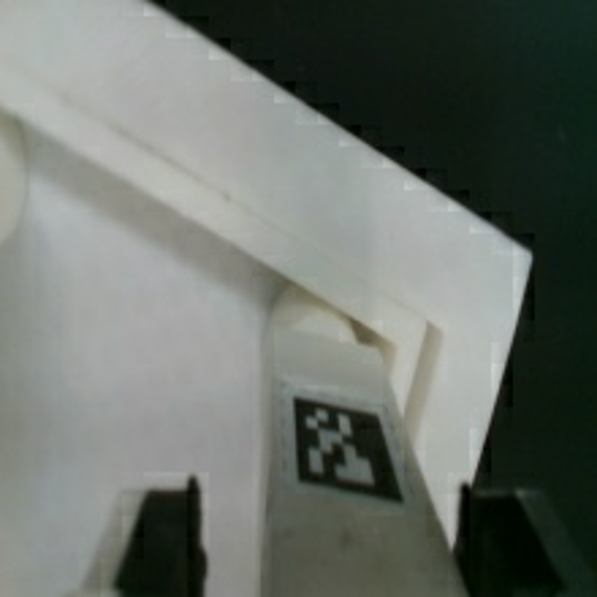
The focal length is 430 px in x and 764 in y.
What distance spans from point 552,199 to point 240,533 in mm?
131

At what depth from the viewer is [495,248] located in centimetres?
12.1

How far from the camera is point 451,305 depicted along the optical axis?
0.402ft

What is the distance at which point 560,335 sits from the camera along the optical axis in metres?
0.156

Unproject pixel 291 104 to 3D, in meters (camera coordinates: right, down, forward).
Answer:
(-0.002, -0.029, 0.112)

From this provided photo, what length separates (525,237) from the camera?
0.491 feet

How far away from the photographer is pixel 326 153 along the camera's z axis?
0.377 feet

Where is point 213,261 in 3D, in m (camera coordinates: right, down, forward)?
(-0.029, -0.007, 0.147)

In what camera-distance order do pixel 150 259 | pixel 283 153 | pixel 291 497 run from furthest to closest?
pixel 150 259 → pixel 283 153 → pixel 291 497

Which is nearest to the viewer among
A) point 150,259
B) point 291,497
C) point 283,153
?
point 291,497

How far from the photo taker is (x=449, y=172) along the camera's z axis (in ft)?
0.477

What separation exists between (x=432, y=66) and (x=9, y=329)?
0.151 meters

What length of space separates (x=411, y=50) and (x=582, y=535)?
0.127 metres

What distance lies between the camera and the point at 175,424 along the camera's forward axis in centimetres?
15.6

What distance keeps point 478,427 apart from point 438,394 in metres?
0.014

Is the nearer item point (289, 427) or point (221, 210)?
point (289, 427)

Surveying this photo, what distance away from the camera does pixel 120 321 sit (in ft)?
0.488

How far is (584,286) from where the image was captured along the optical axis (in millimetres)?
153

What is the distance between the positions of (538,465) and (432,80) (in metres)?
0.092

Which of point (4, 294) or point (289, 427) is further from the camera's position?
point (4, 294)

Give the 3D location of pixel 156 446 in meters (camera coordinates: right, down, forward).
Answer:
(-0.052, 0.030, 0.157)

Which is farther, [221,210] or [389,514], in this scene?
[221,210]
